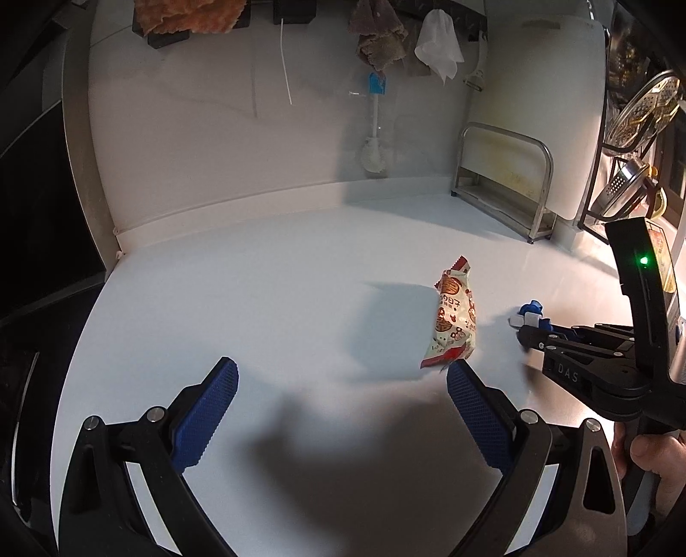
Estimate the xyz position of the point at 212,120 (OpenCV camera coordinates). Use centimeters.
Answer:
(-19.4, -24.7, 29.5)

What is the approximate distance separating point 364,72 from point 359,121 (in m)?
0.090

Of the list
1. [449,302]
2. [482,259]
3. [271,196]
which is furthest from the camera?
[271,196]

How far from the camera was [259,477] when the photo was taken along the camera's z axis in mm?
122

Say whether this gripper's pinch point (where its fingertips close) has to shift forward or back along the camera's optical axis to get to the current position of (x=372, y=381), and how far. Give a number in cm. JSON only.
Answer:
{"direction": "forward", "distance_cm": 4.9}

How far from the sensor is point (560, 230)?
0.345 metres

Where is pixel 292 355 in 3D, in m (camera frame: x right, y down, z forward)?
(-0.040, 0.054, 0.198)

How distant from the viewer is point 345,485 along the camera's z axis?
4.74 inches

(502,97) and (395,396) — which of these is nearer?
(395,396)

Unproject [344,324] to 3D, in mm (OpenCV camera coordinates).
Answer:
(2, 32, 225)

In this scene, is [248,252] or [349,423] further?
[248,252]

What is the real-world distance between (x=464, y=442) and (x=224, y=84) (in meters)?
0.487

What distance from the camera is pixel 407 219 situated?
1.311ft

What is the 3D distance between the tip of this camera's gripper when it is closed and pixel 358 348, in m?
0.076

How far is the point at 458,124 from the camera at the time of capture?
0.418 m

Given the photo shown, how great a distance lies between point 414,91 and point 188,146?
385mm

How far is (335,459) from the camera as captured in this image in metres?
0.134

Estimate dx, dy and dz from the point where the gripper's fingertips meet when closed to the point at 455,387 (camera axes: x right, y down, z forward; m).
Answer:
(0.049, 0.009, -0.029)

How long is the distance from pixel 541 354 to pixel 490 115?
0.424 metres

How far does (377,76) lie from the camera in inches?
12.47

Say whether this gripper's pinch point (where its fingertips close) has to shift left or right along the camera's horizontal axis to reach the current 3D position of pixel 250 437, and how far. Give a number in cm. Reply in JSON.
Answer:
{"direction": "left", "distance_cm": 6.0}

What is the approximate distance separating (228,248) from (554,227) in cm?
54.3

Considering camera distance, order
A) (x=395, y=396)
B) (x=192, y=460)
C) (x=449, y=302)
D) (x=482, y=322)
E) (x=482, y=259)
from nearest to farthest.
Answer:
(x=192, y=460)
(x=395, y=396)
(x=449, y=302)
(x=482, y=322)
(x=482, y=259)

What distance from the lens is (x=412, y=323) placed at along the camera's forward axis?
0.224 m

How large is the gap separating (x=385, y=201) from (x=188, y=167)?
347 millimetres

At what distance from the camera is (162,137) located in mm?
277

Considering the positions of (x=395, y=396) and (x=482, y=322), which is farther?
(x=482, y=322)
